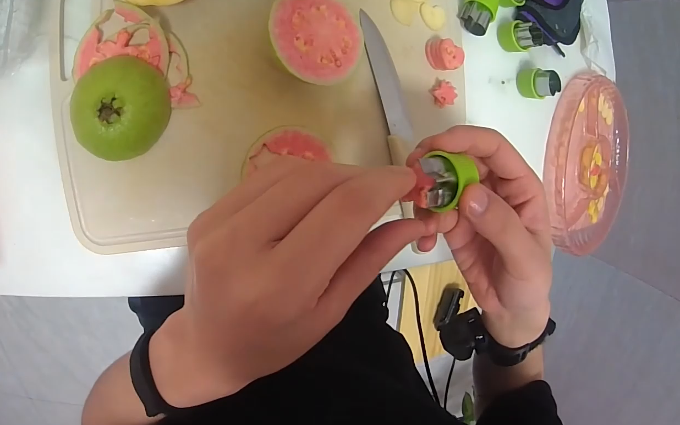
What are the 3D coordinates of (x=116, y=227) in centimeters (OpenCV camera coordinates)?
(-15.6, 1.2, 20.2)

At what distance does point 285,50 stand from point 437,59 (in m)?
0.13

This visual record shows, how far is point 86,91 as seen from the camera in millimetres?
151

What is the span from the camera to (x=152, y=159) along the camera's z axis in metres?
0.20

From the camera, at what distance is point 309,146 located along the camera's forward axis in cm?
23.7

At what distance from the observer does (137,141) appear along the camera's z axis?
17.9cm

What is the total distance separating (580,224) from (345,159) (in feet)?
1.31

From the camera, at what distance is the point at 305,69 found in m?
0.19

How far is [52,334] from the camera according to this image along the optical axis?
843 millimetres

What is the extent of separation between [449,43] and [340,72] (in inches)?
4.15

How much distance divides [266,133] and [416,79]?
130 mm

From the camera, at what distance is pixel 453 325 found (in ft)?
0.89

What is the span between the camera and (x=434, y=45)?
0.24 metres

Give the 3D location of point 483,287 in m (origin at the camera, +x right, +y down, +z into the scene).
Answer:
(0.105, 0.054, 0.226)

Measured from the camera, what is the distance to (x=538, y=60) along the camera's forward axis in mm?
307

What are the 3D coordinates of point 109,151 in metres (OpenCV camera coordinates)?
(-0.141, -0.037, 0.172)

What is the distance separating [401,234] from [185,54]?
0.18 meters

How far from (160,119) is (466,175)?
0.19 m
